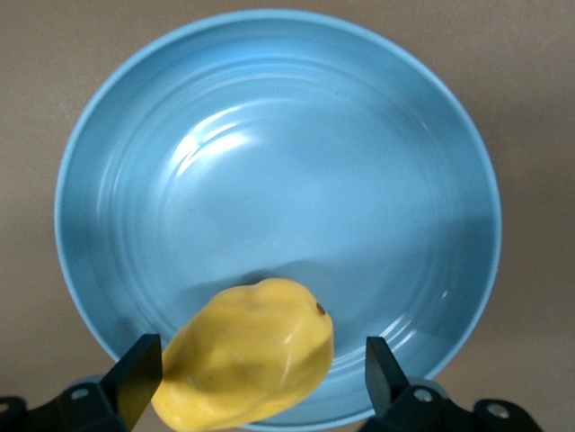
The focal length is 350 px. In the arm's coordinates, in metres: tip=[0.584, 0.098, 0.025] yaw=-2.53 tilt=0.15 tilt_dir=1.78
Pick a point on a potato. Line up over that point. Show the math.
Potato: pixel (247, 353)
Going straight down, the gripper lands at: (266, 344)
Offset right in the picture ≈ -0.004 m
Offset up in the picture ≈ 0.016 m, after correcting for the viewing angle (in raw pixels, the point is below the landing spot)
Picture right, in the arm's axes = (cos(yaw), sin(yaw)) = (cos(-2.53), sin(-2.53)) = (-0.819, -0.574)
Picture up, in the arm's axes = (-sin(yaw), cos(yaw)) = (0.574, -0.819)
Move = offset right × picture right + offset up × picture up = -0.004 × (-0.819, -0.574) + 0.016 × (0.574, -0.819) = (0.012, -0.011) m
New position = tip + move = (0.584, 0.098) + (0.012, -0.011) = (0.596, 0.087) m
Length of the move = √(0.012² + (-0.011)²) = 0.016 m
Lined up before the move (within 0.02 m)? 0.016 < 0.02, so yes
